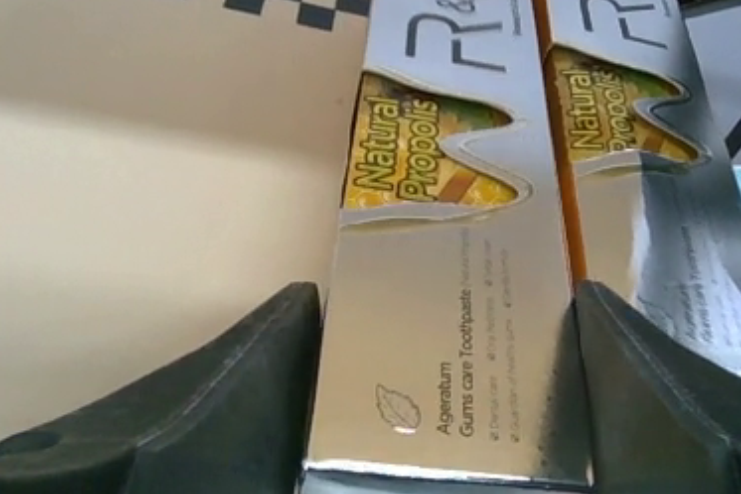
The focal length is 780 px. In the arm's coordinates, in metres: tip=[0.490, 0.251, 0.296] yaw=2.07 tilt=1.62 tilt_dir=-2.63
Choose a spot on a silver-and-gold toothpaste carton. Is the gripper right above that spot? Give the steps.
Silver-and-gold toothpaste carton: pixel (447, 431)
Spot straight below the gripper: (444, 301)
Offset right in the image: about 0.000 m
Offset up in the image: about -0.029 m
Image right, in the arm's axes = (cos(yaw), sin(yaw)) = (cos(2.07), sin(2.07)) = (-0.479, 0.878)
Image up, in the arm's axes = (-sin(yaw), cos(yaw)) = (-0.878, -0.479)
Move = offset right * image right + offset up * image up = 0.000 * (-0.479, 0.878) + (-0.029) * (-0.878, -0.479) = (0.025, 0.014) m
New position = tip + move = (0.490, 0.251) + (0.025, 0.014) = (0.515, 0.265) m
Distance to move = sqrt(0.025^2 + 0.014^2) = 0.029 m
Lined up (within 0.02 m)? 0.029 >= 0.02, so no
